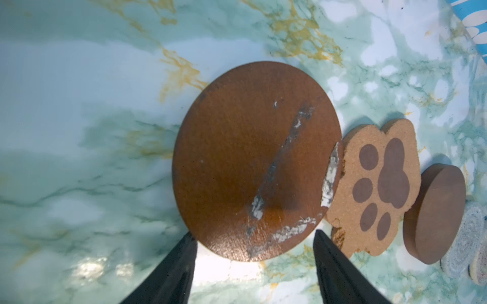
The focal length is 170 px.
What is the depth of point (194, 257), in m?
0.094
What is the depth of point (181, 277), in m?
0.081
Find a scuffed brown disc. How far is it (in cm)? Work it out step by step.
Location: (259, 135)
Edge pixels: (233, 259), (275, 62)
Apparent size = sqrt((275 - 233)^2 + (259 - 62)^2) = 201 px
Actual size ≈ 11.2 cm
Depth = focal length * actual size / apparent size = 170 * 11.2 / 201 = 9.5 cm
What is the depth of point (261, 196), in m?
0.105
